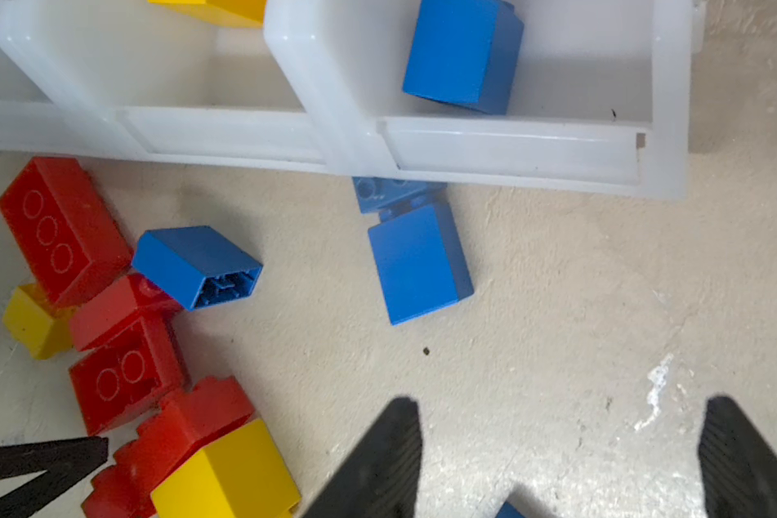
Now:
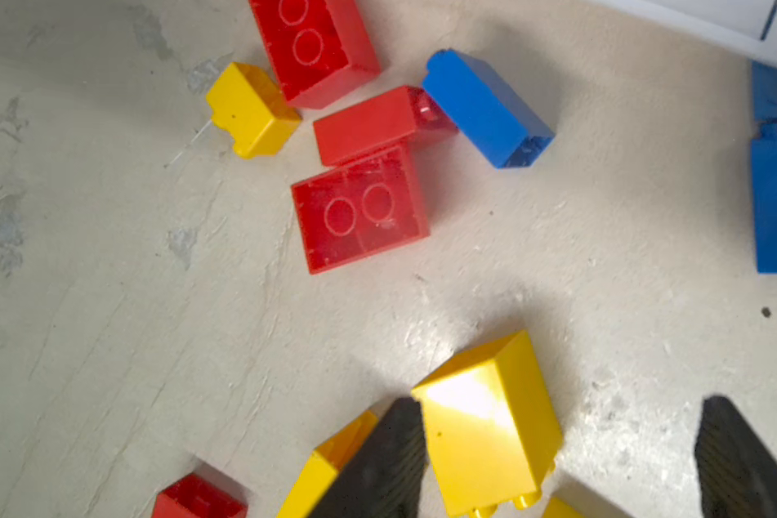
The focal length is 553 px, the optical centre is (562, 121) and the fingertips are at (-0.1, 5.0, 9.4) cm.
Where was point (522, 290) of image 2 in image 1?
[263, 395]
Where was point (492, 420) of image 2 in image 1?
[204, 496]
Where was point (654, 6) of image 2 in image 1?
[265, 160]
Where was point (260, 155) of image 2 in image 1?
[56, 353]
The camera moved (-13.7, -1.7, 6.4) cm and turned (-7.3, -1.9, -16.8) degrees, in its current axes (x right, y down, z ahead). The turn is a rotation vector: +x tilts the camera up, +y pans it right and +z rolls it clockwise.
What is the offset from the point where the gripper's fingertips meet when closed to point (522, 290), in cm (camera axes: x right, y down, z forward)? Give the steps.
Match in image 1: (263, 395)
Lens distortion: small
With the camera's turn undone = (263, 395) rotated by (7.3, 1.9, 16.8) degrees = (246, 221)
Shift in x = 246 - 522 = -276 px
Pixels from centre = 246 - 562 = -316 px
Depth = (focal length * move right - pixels from centre * move ahead) / shift = (553 * (-13.7) - (-316) * 6.4) / (-276) = (-7576.1 - (-2022.4)) / (-276) = -5553.7 / (-276) = 20.1 cm
Right of the camera ≈ -1.5 cm
Down from the camera ≈ 5.8 cm
Offset = (right, down, depth) - fingertips = (-1.5, 5.8, 20.1) - (-0.1, 5.0, 9.4) = (-1.4, 0.8, 10.7) cm
Would the fingertips close on that exact spot? no
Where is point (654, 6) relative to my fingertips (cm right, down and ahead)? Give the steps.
Match in image 1: (265, 160)
Lens distortion: small
With the camera's turn undone = (265, 160) rotated by (7.3, 1.9, 16.8) degrees = (297, 6)
Shift in x = 297 - 654 = -357 px
Pixels from centre = 297 - 562 = -265 px
Depth = (focal length * move right - pixels from centre * move ahead) / shift = (553 * (-13.7) - (-265) * 6.4) / (-357) = (-7576.1 - (-1696)) / (-357) = -5880.1 / (-357) = 16.5 cm
Right of the camera ≈ 2.7 cm
Down from the camera ≈ -3.2 cm
Offset = (right, down, depth) - fingertips = (2.7, -3.2, 16.5) - (-0.1, 5.0, 9.4) = (2.8, -8.2, 7.1) cm
Would the fingertips close on that exact spot? no
